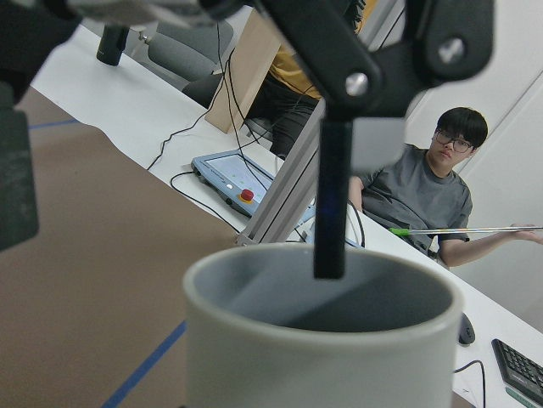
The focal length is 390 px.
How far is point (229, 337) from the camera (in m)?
0.097
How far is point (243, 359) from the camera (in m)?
0.095
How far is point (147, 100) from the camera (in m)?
1.189
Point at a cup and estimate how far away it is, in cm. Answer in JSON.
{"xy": [282, 337], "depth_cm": 9.0}
